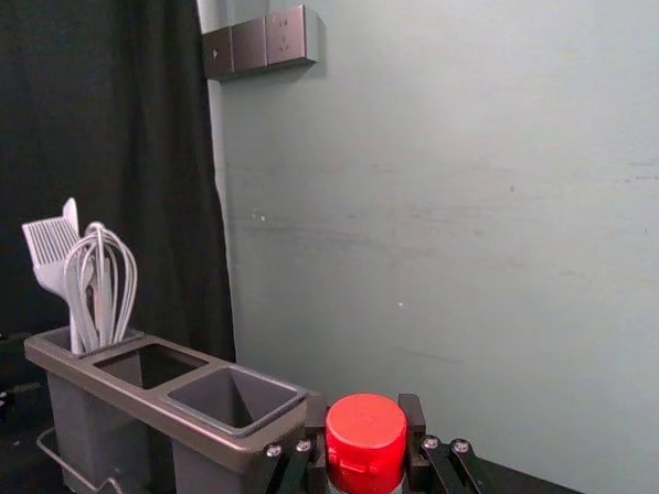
Does the photo show a red cap? (yes/no)

yes

